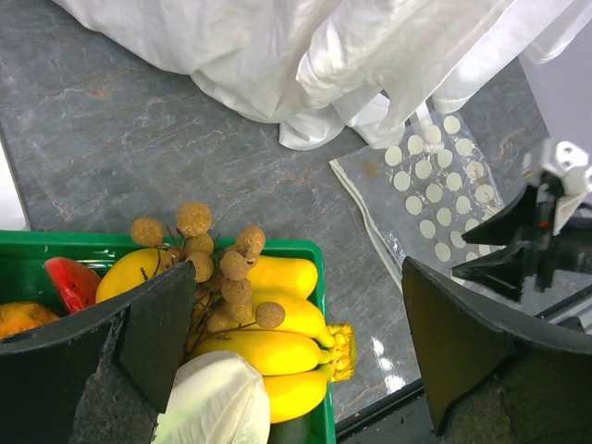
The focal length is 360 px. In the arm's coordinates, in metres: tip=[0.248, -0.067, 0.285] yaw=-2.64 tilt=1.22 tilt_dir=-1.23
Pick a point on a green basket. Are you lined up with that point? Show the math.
Green basket: at (25, 250)
Spot straight below the gripper: (224, 301)
Error right in the image ≈ -0.158 m
Error up in the image ≈ 0.045 m
Image right, in the arm's axes = (cos(yaw), sin(yaw)) = (cos(-2.64), sin(-2.64)) = (-0.877, -0.481)
Image up, in the arm's axes = (-sin(yaw), cos(yaw)) = (0.481, -0.877)
Move = error right × image right + error up × image up = -0.158 × (-0.877, -0.481) + 0.045 × (0.481, -0.877) = (0.160, 0.037) m
New position = tip + move = (0.248, -0.067) + (0.160, 0.037) = (0.408, -0.030) m
Length of the move = √(0.160² + 0.037²) = 0.164 m
Lined up (within 0.02 m)? 0.164 ≥ 0.02, so no
